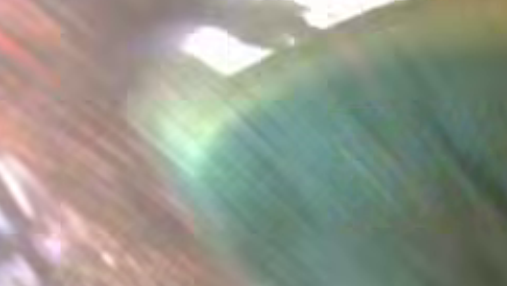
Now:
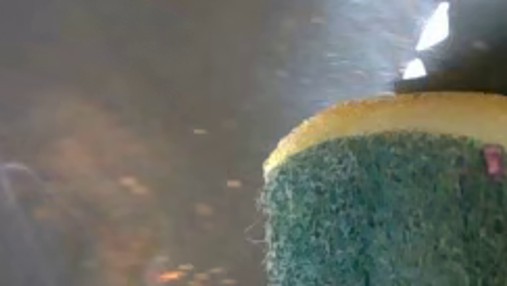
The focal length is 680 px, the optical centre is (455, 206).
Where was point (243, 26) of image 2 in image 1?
out of view
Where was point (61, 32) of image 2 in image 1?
out of view
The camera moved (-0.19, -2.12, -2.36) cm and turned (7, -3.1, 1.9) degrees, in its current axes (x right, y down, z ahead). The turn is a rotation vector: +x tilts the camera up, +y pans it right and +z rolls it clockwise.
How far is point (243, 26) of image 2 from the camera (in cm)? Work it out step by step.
In image 1: out of view, so can't triangulate
Estimated depth ≈ 12.6 cm
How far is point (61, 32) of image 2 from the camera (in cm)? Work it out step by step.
In image 1: out of view, so can't triangulate
Estimated depth ≈ 12.9 cm
